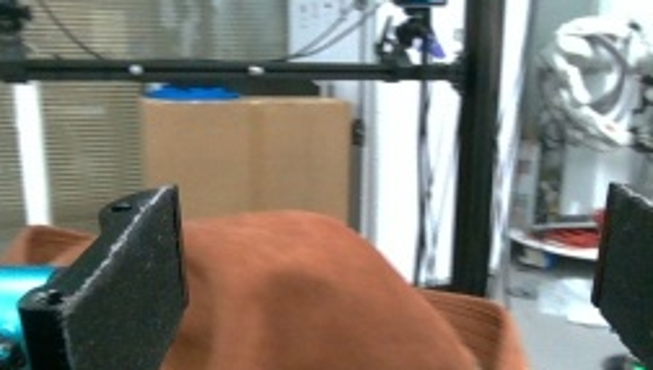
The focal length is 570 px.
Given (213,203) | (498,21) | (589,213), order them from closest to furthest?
1. (498,21)
2. (213,203)
3. (589,213)

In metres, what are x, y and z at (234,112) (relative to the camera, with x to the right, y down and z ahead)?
(-0.298, -0.234, 1.834)

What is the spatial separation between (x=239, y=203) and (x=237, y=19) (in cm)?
94.6

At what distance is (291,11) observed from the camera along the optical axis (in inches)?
100.89

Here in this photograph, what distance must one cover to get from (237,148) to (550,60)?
1.718 m

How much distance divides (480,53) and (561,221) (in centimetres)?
185.4

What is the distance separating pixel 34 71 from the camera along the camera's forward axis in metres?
0.986

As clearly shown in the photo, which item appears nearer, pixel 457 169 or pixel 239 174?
pixel 457 169

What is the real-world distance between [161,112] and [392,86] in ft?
2.611

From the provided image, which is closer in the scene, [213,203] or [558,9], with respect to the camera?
[213,203]

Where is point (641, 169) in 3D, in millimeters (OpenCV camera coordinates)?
(1808, -89, 3205)

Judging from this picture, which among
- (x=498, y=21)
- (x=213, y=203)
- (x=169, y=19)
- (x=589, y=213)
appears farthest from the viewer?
(x=589, y=213)

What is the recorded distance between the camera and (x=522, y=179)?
2971 mm

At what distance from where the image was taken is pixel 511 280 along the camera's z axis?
2.695 meters

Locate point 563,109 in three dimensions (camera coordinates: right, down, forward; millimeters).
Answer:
(1140, -361, 2699)

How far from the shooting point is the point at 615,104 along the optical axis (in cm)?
279.8

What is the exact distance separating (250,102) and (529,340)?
1357 millimetres

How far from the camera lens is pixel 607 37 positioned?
2.783 meters

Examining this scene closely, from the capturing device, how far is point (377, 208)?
6.860ft

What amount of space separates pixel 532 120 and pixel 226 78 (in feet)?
7.112

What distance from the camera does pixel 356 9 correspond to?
2127 millimetres

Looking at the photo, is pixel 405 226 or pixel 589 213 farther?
pixel 589 213

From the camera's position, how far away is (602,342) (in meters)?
2.068
